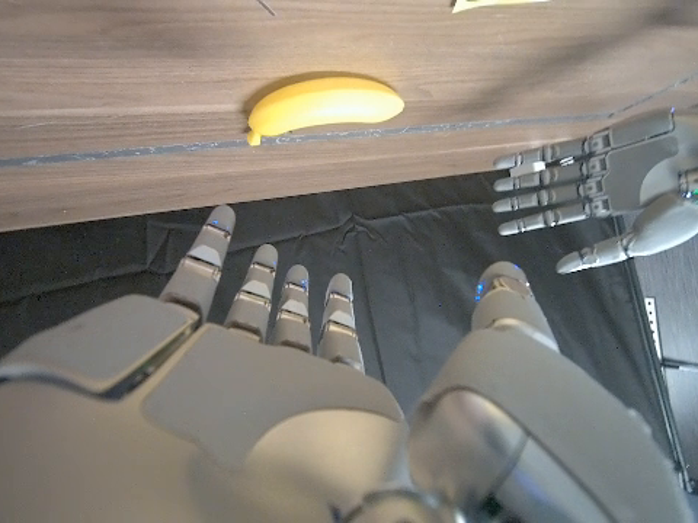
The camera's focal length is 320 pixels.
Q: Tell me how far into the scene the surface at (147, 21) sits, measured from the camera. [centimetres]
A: 19
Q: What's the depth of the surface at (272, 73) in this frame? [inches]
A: 11
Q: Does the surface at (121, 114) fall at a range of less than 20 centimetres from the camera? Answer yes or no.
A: no
